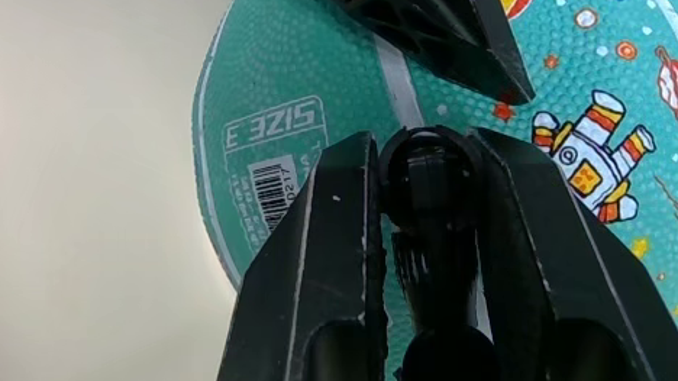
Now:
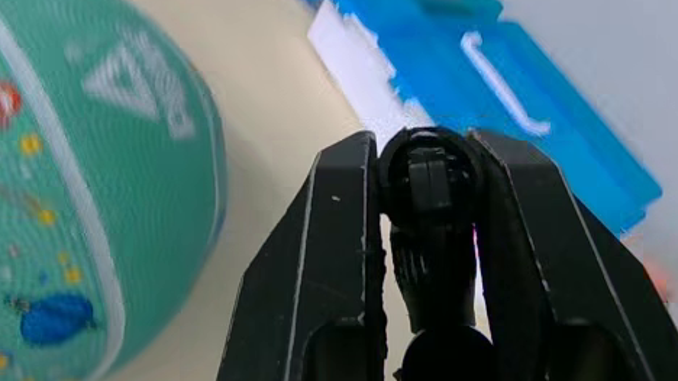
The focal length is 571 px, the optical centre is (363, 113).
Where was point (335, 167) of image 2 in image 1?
on the gripper
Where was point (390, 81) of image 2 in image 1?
out of view
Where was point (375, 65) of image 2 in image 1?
out of view
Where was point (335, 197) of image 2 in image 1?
on the gripper
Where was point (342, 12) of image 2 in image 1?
out of view
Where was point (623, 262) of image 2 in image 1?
on the gripper
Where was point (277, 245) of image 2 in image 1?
on the gripper
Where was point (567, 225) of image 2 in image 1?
on the gripper
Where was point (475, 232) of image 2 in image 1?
on the gripper
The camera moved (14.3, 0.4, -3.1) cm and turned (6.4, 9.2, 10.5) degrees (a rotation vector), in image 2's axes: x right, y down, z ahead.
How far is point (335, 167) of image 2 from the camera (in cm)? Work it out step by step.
Same point in image 1: it moves with the camera, so can't triangulate
Depth ~ 8.4 cm
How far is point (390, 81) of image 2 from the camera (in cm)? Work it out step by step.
Same point in image 1: out of view, so can't triangulate
Depth ~ 48.9 cm
